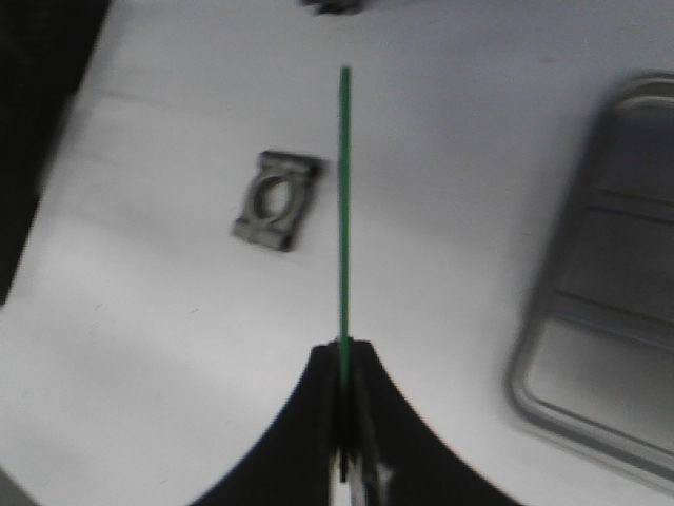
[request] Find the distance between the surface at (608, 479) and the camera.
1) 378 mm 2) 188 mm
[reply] 2)
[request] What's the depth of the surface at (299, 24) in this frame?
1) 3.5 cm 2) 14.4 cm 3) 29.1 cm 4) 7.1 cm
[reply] 3)
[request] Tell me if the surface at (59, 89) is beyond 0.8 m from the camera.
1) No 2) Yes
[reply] 1)
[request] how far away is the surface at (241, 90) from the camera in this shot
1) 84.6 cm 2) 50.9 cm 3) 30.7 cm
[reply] 3)
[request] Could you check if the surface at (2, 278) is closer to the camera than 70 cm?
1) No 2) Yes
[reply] 2)
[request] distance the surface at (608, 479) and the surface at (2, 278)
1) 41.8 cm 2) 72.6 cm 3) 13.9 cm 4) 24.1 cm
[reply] 1)
